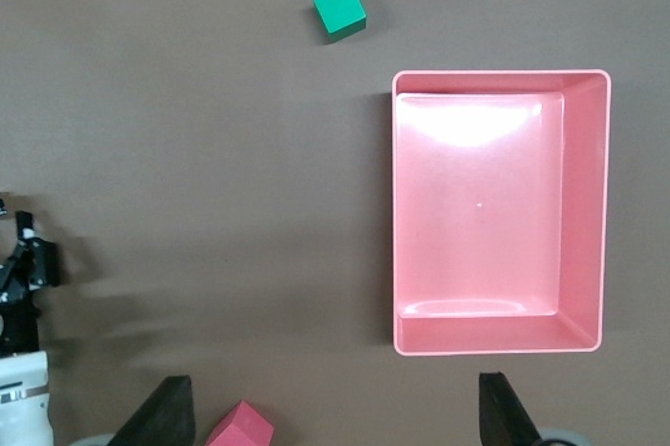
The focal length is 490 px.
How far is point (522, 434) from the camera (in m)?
0.11
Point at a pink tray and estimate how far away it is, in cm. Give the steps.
Location: (500, 152)
Opposite edges: (395, 212), (605, 212)
Span in the image = 605 - 395 = 210 px
Physical span ≈ 25.3 cm
Depth = focal length × physical span / span in the image = 490 × 25.3 / 210 = 59.0 cm
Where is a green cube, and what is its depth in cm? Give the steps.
Location: (338, 6)
Opposite edges: (322, 19), (360, 1)
Span in the image = √((360 - 322)² + (19 - 1)²) = 42 px
Physical span ≈ 4.9 cm
Depth = focal length × physical span / span in the image = 490 × 4.9 / 42 = 57.2 cm
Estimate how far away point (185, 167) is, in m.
0.64
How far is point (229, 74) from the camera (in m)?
0.62
